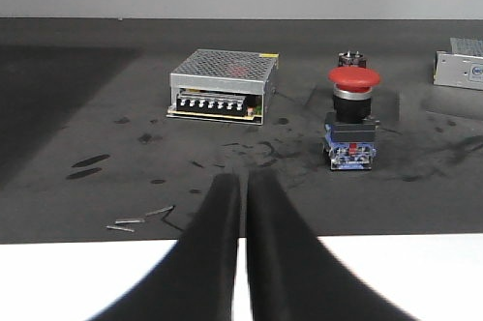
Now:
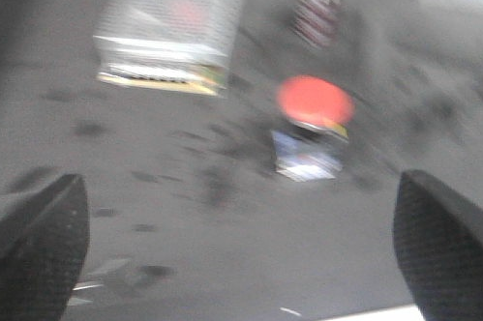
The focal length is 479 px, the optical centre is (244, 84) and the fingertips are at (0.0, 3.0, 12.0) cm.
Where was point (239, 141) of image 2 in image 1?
[286, 150]
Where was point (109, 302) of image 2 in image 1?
[149, 231]
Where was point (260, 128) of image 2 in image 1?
[306, 144]
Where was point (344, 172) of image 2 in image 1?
[389, 170]
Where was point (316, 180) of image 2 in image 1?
[363, 173]
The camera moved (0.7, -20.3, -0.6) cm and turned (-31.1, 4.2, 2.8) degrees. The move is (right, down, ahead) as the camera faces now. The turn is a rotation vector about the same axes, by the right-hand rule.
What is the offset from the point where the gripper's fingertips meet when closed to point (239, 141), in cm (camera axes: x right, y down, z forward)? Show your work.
Match in image 1: (286, 150)
Lens distortion: small
Without the rotation = (286, 150) rotated by (31.1, -4.2, -2.8) degrees = (248, -123)
Shift in y = -123 − 141 = -264 px
Pixels from centre = -123 − 84 = -207 px
Depth = (focal length × move down − pixels from centre × move ahead) / shift = (479 × (-20.3) − (-207) × (-0.6)) / (-264) = (-9723.7 − 124.2) / (-264) = -9847.9 / (-264) = 37.3 cm
Right of the camera = (x − centre x) × depth / focal length = (239 − 244) × 37.3 / 479 = -0.4 cm
Down from the camera = (y − centre y) × depth / focal length = (141 − 84) × 37.3 / 479 = 4.4 cm
From the fingertips = (right, down, depth) − fingertips = (-0.4, 4.4, 37.3) − (0.0, 3.0, 12.0) = (-0.4, 1.4, 25.3) cm
Between the fingers? no
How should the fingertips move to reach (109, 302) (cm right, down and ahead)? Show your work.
Match in image 1: (149, 231)
Lens distortion: small
Without the rotation = (149, 231) rotated by (31.1, -4.2, -2.8) degrees = (114, -30)
Shift in y = -30 − 302 = -332 px
Pixels from centre = -30 − 84 = -114 px
Depth = (focal length × move down − pixels from centre × move ahead) / shift = (479 × (-20.3) − (-114) × (-0.6)) / (-332) = (-9723.7 − 68.4) / (-332) = -9792.1 / (-332) = 29.5 cm
Right of the camera ≈ -8.2 cm
Down from the camera ≈ 13.3 cm
From the fingertips = (right, down, depth) − fingertips = (-8.2, 13.3, 29.5) − (0.0, 3.0, 12.0) = (-8.2, 10.3, 17.5) cm
Between the fingers? no
